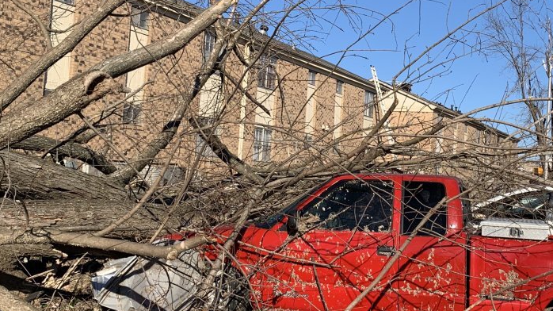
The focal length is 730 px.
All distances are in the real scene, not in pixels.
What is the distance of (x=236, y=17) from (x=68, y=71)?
12.7 m

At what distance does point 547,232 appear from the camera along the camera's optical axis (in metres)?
7.04

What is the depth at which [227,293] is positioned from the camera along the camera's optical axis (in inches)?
221

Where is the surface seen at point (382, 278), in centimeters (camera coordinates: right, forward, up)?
(80, 551, -92)

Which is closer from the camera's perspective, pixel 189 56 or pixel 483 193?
pixel 483 193

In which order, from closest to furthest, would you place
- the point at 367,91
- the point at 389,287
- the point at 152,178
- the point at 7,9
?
the point at 389,287 < the point at 367,91 < the point at 152,178 < the point at 7,9

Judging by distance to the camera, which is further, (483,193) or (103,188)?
(103,188)

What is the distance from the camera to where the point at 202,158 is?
6.70 m

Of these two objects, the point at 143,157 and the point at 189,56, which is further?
the point at 189,56

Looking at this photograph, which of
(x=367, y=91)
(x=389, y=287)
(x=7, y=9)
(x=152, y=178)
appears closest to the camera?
(x=389, y=287)

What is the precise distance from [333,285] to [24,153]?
3.51 metres

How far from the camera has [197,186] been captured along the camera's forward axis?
6.37m

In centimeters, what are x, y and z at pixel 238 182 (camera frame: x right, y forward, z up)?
(-32, 616, -22)

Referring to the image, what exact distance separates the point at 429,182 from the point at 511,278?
3.29ft

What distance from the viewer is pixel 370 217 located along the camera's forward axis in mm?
6007

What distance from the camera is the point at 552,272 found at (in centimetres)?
527

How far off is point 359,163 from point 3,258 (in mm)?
3475

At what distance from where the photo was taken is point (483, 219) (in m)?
6.12

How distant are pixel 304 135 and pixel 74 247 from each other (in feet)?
6.85

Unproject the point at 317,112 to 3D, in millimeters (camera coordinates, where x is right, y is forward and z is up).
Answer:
(469, 8383, 495)

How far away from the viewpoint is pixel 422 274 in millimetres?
5744

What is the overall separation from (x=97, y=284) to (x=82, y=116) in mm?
1498

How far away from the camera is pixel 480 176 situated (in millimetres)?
5892
